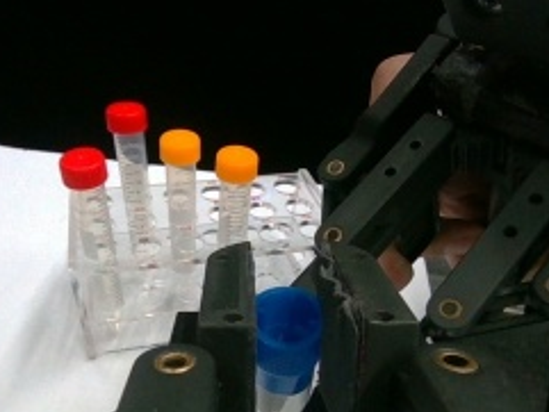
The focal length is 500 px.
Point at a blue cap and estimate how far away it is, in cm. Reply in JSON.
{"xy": [288, 306], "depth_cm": 9.7}
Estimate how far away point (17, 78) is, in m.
1.09
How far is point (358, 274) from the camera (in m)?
0.09
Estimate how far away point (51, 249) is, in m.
0.37
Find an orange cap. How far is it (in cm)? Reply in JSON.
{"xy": [238, 160], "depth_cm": 24.6}
